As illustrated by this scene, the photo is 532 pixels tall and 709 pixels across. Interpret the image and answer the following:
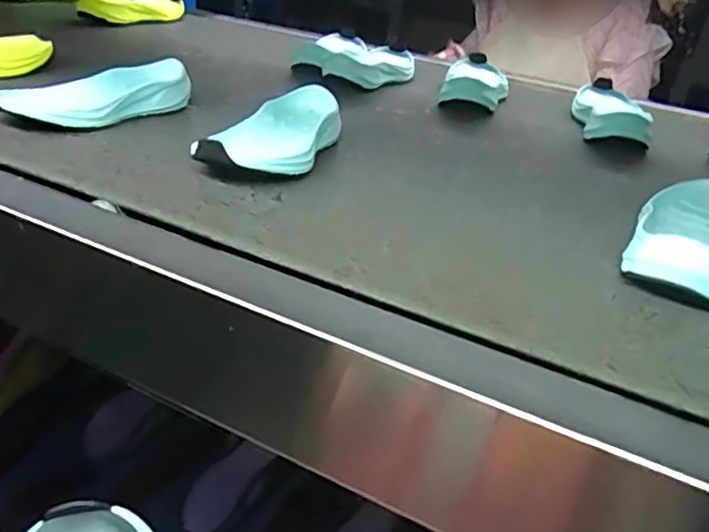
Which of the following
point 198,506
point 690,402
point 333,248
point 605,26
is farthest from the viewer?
point 605,26

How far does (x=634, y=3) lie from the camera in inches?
47.81

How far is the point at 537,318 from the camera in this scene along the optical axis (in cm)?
36.7

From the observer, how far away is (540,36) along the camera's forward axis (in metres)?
1.308

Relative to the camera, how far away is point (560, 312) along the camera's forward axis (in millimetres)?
375

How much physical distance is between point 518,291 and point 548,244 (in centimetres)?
8.0

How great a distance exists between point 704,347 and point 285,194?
0.987 ft

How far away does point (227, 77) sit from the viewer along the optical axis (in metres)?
0.786

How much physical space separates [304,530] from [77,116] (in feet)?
1.688

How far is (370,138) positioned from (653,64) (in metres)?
0.879

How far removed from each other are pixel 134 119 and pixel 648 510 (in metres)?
0.613

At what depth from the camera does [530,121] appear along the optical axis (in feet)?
2.458

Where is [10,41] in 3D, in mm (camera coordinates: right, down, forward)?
(-400, -262, 734)

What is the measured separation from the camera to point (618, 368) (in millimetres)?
332

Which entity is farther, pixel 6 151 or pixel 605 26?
pixel 605 26

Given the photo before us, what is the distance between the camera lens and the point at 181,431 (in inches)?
32.61

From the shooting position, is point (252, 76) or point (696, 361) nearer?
point (696, 361)

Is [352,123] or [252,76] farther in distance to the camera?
[252,76]

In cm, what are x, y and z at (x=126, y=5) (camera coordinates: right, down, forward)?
(-38.4, -43.7, 106.1)

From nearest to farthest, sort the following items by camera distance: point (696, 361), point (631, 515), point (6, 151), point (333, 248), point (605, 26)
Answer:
1. point (696, 361)
2. point (333, 248)
3. point (6, 151)
4. point (631, 515)
5. point (605, 26)

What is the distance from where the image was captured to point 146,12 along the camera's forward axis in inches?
42.42

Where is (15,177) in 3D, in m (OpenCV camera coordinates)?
(-0.245, -0.063, 0.455)

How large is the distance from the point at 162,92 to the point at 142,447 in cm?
46.2
